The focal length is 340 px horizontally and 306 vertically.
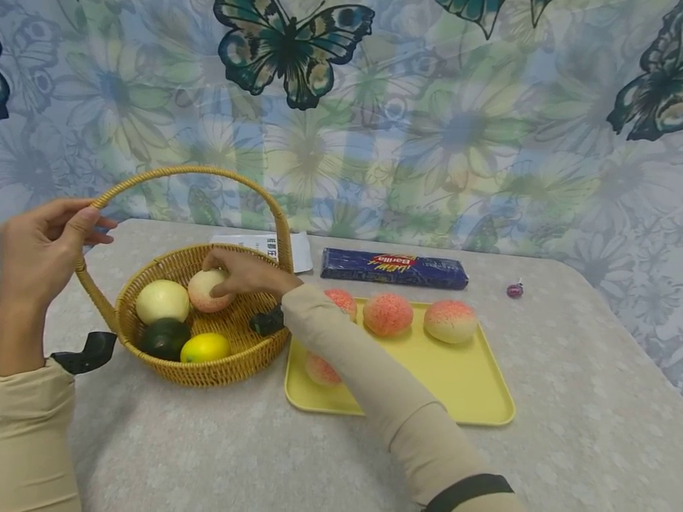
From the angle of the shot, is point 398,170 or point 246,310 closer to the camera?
point 246,310

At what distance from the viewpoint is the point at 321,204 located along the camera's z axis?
717 mm

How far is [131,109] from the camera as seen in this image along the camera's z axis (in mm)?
568

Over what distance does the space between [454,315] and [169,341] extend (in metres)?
0.39

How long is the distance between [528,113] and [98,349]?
700mm

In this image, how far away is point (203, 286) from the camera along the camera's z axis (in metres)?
0.49

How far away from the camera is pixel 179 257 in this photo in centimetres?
54.1

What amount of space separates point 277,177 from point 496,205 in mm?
437

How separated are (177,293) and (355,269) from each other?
30.9 cm

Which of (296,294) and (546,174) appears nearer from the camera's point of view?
(296,294)

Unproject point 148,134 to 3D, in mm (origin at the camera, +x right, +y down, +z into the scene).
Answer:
(-347, -244, 590)

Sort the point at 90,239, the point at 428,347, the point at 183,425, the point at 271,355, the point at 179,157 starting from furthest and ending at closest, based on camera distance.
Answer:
the point at 179,157 → the point at 428,347 → the point at 271,355 → the point at 183,425 → the point at 90,239

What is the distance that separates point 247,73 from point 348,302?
428 millimetres

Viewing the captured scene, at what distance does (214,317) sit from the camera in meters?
0.53

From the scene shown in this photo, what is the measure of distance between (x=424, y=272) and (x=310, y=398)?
12.76 inches

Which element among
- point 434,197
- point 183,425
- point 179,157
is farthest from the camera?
point 434,197

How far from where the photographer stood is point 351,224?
2.412ft

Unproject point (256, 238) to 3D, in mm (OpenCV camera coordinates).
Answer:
(-174, -40, 690)

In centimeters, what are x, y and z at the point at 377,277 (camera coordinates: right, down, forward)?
(6.6, 4.4, 64.7)

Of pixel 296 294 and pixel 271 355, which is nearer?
pixel 296 294

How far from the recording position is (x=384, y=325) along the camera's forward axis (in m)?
0.52

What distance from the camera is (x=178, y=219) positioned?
0.74 m

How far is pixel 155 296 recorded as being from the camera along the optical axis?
46.1 cm
